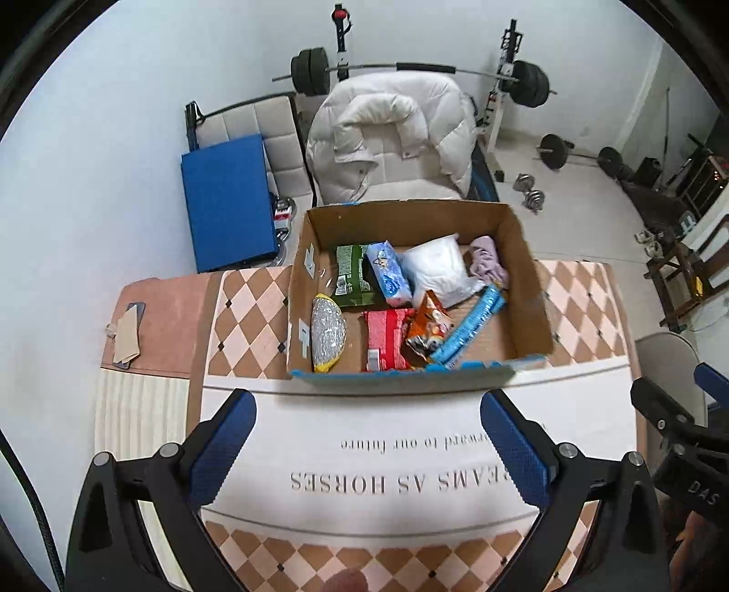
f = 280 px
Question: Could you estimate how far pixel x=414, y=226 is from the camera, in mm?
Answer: 432 millimetres.

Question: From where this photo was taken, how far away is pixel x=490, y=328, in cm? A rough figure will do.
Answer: 41 centimetres.

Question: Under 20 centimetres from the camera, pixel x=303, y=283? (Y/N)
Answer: N.

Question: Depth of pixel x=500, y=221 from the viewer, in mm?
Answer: 412 millimetres.

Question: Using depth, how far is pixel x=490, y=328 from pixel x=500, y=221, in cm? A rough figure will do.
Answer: 18 centimetres.

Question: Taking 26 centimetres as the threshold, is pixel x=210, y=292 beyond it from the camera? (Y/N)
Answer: Y.

